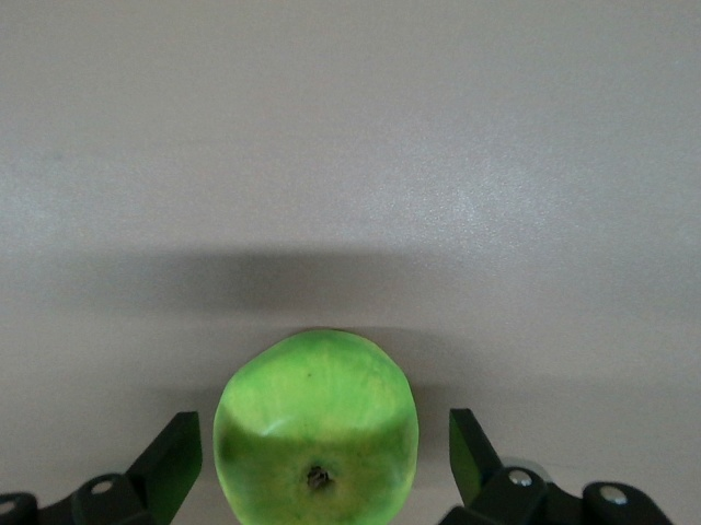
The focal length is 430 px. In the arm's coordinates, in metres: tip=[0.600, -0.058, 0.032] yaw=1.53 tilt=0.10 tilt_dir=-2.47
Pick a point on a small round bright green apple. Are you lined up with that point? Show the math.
Small round bright green apple: pixel (318, 430)
Where the gripper would land: (325, 418)
Error right in the image ≈ 0.002 m
Error up in the image ≈ 0.007 m, after correcting for the viewing angle (in raw pixels, the point is below the landing spot)
Image right, in the arm's axes = (cos(yaw), sin(yaw)) = (cos(1.53), sin(1.53)) = (0.041, 0.999)
Image up, in the arm's axes = (-sin(yaw), cos(yaw)) = (-0.999, 0.041)
Move = error right × image right + error up × image up = 0.002 × (0.041, 0.999) + 0.007 × (-0.999, 0.041) = (-0.007, 0.002) m
Goal = tip + move = (0.600, -0.058) + (-0.007, 0.002) = (0.593, -0.056) m
Distance to move = √((-0.007)² + 0.002²) = 0.007 m
Lined up (within 0.02 m)? 0.007 < 0.02, so yes
